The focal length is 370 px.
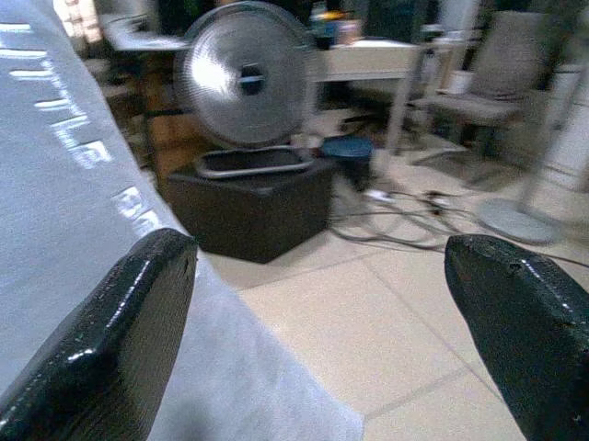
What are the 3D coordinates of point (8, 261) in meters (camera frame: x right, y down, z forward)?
(-0.106, 0.017, 0.138)

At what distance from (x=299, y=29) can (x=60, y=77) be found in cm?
106.0

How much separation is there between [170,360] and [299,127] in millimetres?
1149

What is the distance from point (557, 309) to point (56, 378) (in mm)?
83

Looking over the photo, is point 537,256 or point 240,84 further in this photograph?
point 240,84

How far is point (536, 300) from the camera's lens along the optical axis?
6.9 centimetres

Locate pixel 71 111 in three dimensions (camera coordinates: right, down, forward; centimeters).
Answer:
(-10.9, -5.1, 18.1)

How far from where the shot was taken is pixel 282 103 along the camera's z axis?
1156 mm

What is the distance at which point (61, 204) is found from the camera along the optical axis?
6.23 inches

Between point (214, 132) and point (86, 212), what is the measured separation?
40.28 inches

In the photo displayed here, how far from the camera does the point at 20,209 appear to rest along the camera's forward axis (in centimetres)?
14.7

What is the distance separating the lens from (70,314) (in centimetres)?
6.6

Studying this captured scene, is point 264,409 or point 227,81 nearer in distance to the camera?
point 264,409

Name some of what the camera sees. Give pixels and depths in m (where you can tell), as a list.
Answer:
- round fan (244, 74): 1.086 m
- dark box (253, 207)

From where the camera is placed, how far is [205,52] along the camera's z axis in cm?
108.3

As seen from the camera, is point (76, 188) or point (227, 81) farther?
point (227, 81)

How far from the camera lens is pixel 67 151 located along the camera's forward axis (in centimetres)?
17.1

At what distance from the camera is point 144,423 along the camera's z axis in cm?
7.3
